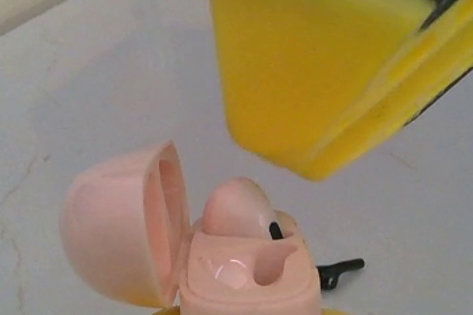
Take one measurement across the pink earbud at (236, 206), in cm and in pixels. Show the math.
Physical size ≈ 1.2 cm
Edges: (205, 205), (273, 209)
Size in pixels = √((273 − 205)² + (209 − 205)²) = 68 px
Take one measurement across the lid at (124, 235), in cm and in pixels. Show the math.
Physical size ≈ 2.2 cm
Edges: (124, 155), (124, 301)
Size in pixels = 301 − 155 = 146 px
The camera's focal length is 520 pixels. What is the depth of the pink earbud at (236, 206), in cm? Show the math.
Distance = focal length × physical size ÷ size in pixels = 520 × 1.2 ÷ 68 = 9.2 cm
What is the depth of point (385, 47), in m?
0.07
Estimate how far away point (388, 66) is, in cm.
7.2
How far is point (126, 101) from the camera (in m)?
0.46
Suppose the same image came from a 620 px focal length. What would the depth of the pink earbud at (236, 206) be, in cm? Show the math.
Distance = focal length × physical size ÷ size in pixels = 620 × 1.2 ÷ 68 = 10.9 cm
